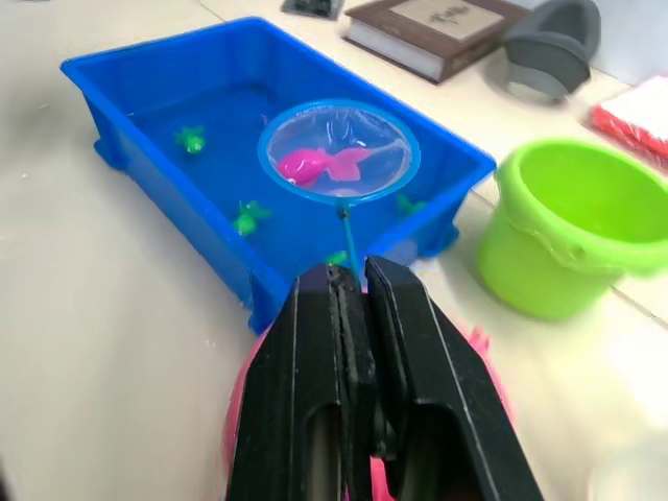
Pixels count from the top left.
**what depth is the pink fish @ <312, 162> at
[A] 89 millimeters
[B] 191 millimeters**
B

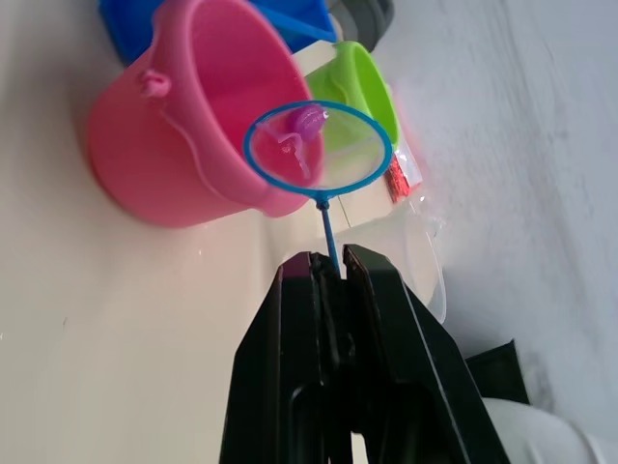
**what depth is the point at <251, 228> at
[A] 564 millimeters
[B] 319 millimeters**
B

